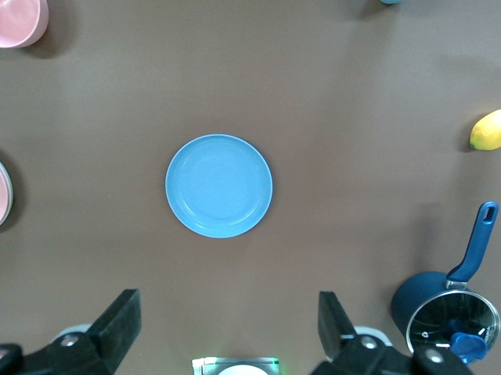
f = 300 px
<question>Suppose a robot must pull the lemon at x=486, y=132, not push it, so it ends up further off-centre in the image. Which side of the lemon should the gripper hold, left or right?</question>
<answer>right</answer>
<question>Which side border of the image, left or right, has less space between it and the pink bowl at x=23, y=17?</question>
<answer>left</answer>
